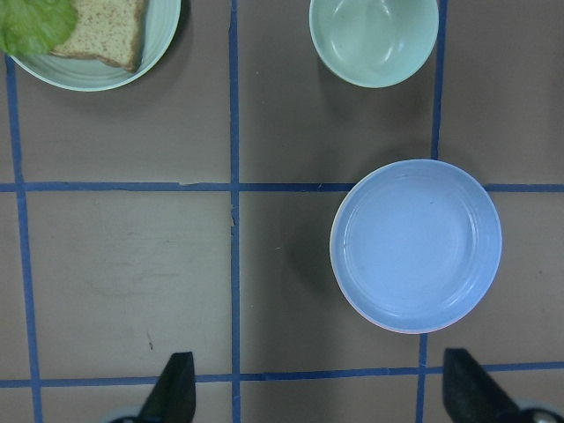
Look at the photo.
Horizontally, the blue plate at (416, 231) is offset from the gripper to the right.
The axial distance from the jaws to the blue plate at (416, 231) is 13.6in.
